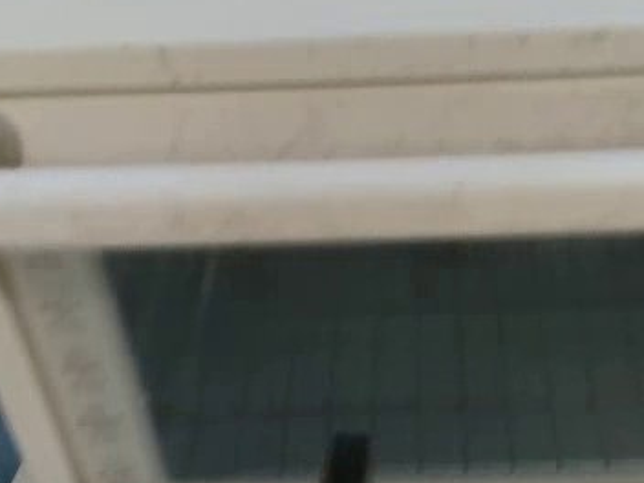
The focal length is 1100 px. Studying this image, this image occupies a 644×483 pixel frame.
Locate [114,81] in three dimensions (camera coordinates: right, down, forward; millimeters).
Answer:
(-67, -52, 370)

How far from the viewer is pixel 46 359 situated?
43.1 cm

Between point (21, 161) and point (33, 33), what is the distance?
4.4cm

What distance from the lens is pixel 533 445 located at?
0.485 metres

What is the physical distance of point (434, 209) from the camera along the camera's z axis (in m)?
0.335

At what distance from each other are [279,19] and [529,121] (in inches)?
3.55

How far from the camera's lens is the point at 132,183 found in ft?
1.110

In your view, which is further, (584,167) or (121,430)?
(121,430)

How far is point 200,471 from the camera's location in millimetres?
482

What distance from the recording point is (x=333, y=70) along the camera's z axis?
0.364m

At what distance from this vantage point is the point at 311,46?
0.360 m

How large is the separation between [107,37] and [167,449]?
0.187 m

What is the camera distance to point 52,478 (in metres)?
0.470

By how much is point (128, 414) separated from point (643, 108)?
23.4 centimetres

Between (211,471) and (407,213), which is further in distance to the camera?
(211,471)

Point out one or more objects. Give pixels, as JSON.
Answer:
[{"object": "door glass", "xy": [520, 361]}]

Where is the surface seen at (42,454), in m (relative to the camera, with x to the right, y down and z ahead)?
(-0.113, 0.087, 0.461)
